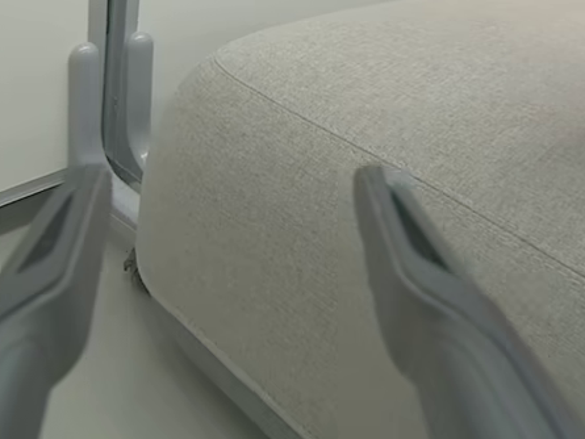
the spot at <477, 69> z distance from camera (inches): 19
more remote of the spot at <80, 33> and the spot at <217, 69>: spot at <80, 33>
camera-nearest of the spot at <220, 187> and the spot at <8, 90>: spot at <220, 187>
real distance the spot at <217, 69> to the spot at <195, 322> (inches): 8
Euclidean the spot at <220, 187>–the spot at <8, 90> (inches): 13
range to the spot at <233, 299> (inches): 19
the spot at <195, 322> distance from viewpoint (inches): 21
